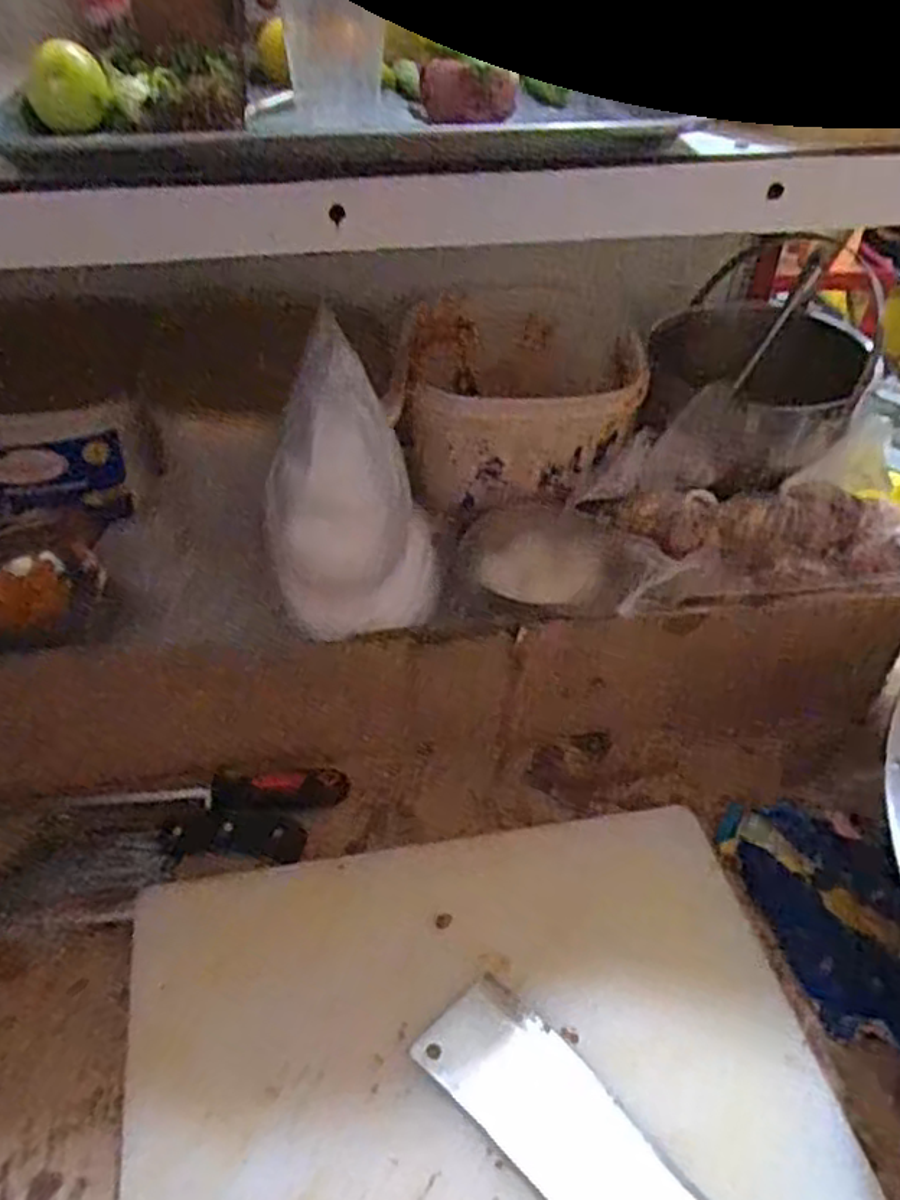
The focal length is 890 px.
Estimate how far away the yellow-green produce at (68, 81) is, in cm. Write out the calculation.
Opposite edges: (67, 39), (67, 134)
Real size: about 5.3 cm
Apparent size = 134 - 39 = 95 px
Distance = focal length * real size / apparent size = 890 * 5.3 / 95 = 49.7 cm
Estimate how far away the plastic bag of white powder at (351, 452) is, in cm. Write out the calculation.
Opposite edges: (320, 307), (418, 627)
Real size: about 24.1 cm
Apparent size = sqrt((418 - 320)^2 + (627 - 307)^2) = 335 px
Distance = focal length * real size / apparent size = 890 * 24.1 / 335 = 64.0 cm
